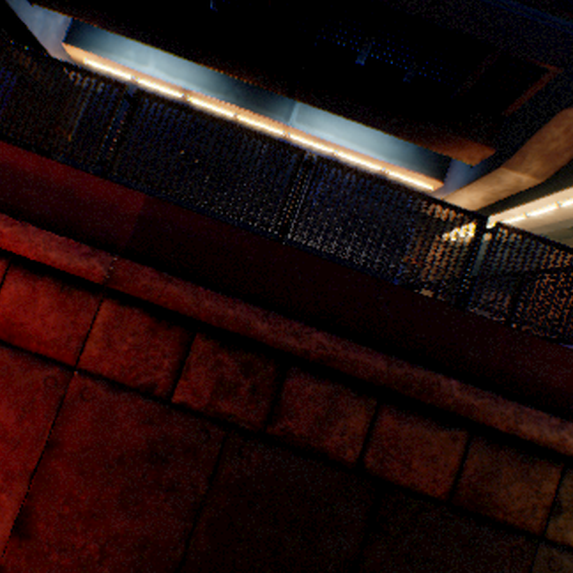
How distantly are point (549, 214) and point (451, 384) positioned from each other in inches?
570

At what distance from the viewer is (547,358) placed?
7.40 meters

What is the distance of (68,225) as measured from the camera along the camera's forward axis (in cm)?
713

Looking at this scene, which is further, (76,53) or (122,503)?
(76,53)

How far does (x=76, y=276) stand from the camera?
22.7 ft

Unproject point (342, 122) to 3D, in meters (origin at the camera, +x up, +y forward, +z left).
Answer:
(7.23, 24.45, -2.44)

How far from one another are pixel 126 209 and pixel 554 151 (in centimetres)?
1407

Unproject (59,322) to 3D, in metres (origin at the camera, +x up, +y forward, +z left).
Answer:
(-0.42, 6.90, 2.77)

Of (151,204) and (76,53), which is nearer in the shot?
(151,204)

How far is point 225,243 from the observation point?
7.22 metres

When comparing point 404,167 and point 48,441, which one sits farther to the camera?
point 404,167

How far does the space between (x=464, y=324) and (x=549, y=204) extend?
12785 millimetres

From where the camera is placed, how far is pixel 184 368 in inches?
274

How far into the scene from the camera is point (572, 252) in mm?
7510

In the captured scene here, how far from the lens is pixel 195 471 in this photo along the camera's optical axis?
6.99m

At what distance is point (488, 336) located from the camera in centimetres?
737

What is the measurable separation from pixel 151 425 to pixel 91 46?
22.0 metres

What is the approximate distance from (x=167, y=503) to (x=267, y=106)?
20.3 m

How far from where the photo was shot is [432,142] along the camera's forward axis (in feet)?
66.8

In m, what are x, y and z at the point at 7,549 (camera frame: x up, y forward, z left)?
(-3.09, 6.87, 3.31)

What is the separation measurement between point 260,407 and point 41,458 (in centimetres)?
271
